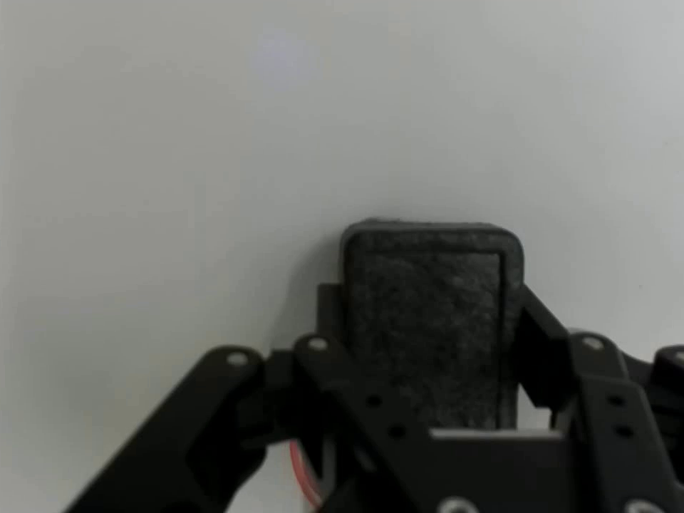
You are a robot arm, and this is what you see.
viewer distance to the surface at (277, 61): 224 mm
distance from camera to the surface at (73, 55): 230 mm
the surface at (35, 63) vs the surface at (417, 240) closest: the surface at (417, 240)
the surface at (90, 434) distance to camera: 245 mm
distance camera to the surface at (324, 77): 223 mm
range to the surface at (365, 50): 220 mm
